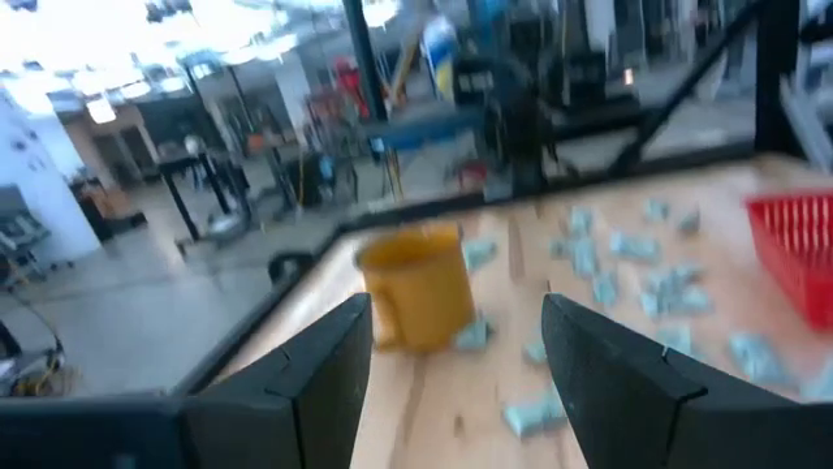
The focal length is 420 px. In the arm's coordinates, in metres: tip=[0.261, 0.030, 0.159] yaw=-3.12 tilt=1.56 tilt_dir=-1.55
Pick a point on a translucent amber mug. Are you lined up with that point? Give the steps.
Translucent amber mug: at (414, 289)
Going straight down, the gripper lands: below the picture
Gap right in the picture ~ -0.042 m
Gap up in the picture ~ 0.225 m
Picture right, in the arm's axes = (cos(yaw), sin(yaw)) = (cos(-3.12), sin(-3.12)) = (-1.000, -0.022)
Picture up, in the arm's axes = (-sin(yaw), cos(yaw)) = (0.022, -1.000)
Move = gap right * picture right + gap up * picture up = -0.042 * (-1.000, -0.022) + 0.225 * (0.022, -1.000) = (0.047, -0.224) m
New position = tip + move = (0.261, 0.030) + (0.047, -0.224) = (0.308, -0.194) m
Length of the move = sqrt(0.047**2 + (-0.224)**2) = 0.229 m
Lined up (within 0.02 m)? 0.229 >= 0.02, so no
